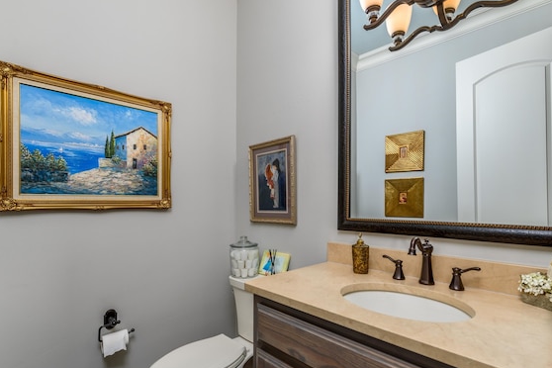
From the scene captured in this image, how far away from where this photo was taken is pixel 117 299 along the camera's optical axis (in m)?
1.56

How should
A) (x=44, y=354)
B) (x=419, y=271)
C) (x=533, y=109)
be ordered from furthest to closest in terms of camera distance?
(x=44, y=354)
(x=419, y=271)
(x=533, y=109)

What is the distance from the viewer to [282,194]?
1697 millimetres

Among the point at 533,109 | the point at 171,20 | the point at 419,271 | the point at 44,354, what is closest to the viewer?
the point at 533,109

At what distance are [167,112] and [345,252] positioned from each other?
1.32 meters

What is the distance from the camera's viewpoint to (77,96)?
58.3 inches

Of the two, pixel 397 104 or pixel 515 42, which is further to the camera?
pixel 397 104

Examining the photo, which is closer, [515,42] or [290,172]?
[515,42]

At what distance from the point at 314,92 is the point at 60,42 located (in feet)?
4.17

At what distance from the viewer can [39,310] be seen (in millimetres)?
1359

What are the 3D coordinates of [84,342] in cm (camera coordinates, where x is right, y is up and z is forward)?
(-97, -81, 146)

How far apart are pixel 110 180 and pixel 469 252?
171cm

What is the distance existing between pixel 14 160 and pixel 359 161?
1.55 m

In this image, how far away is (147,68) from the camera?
67.9 inches

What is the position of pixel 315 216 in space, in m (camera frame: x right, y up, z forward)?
(0.22, -0.18, 1.54)

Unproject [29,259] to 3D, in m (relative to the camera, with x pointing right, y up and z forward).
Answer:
(-1.12, -0.35, 1.34)

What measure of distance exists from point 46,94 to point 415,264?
1822mm

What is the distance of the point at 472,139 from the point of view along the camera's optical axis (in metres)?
1.02

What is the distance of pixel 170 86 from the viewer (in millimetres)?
1809

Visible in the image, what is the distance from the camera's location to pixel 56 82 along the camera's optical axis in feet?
4.67

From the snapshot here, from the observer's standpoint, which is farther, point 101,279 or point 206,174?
point 206,174

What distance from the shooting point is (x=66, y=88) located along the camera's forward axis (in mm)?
1450

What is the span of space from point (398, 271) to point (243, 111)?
1460mm
